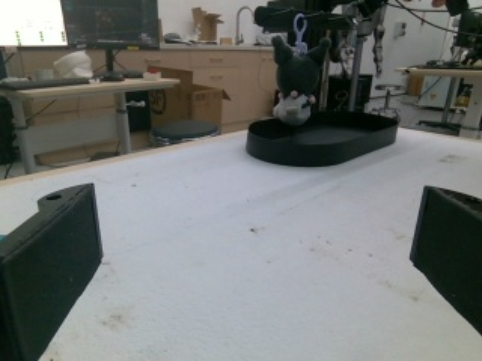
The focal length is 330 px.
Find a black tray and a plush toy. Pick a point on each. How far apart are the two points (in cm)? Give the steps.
Black tray: at (357, 127), depth: about 61.6 cm
Plush toy: at (297, 71), depth: about 47.6 cm
Offset in the image plane: about 15.7 cm
Depth offset = 61.6 - 47.6 = 14.0 cm
Straight-line distance = sqrt(offset in the image plane^2 + depth offset^2) = sqrt(15.7^2 + 14.0^2) = 21.0 cm
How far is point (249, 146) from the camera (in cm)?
45.7
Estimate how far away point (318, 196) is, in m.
0.329
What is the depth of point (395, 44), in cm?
396.8
